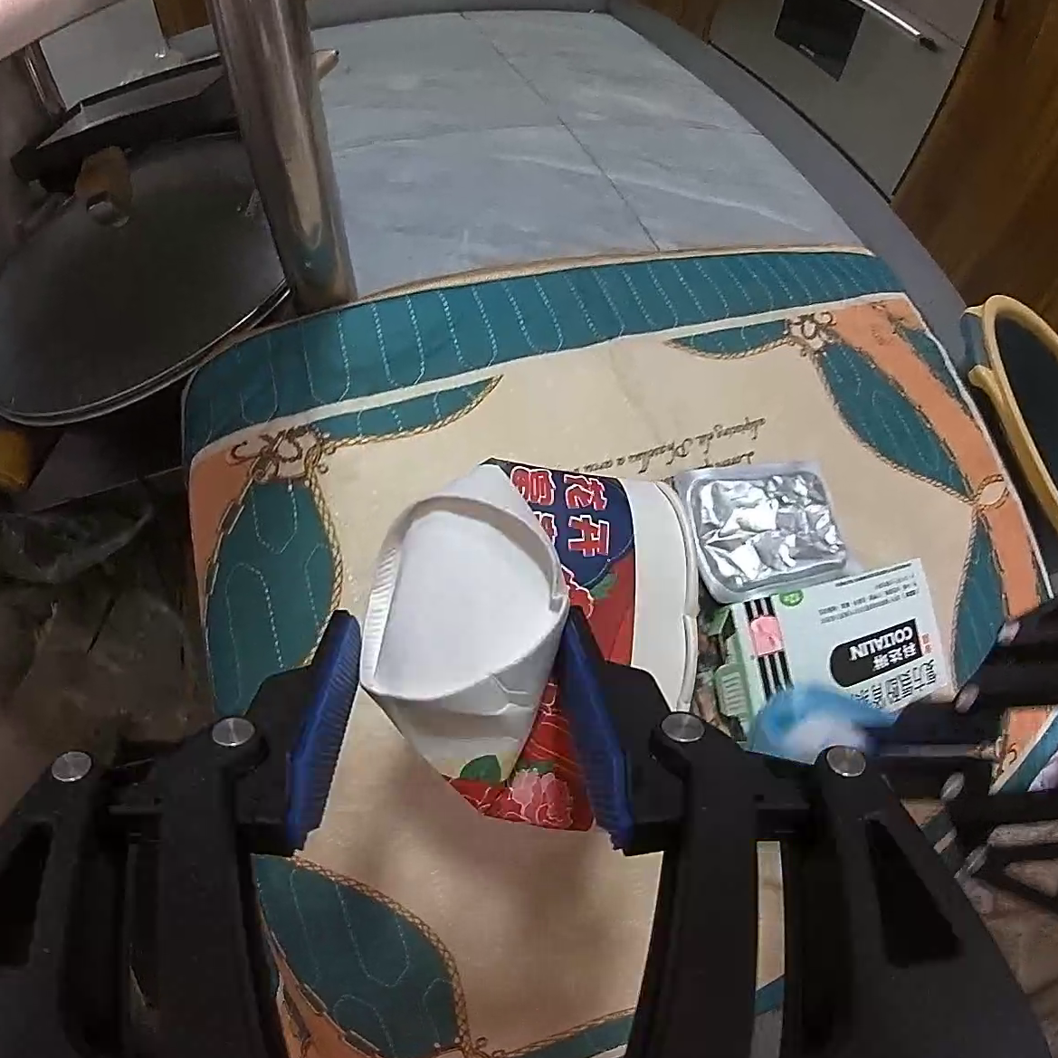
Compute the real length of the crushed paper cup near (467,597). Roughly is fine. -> 3 in
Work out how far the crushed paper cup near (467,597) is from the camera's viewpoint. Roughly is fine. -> 4 in
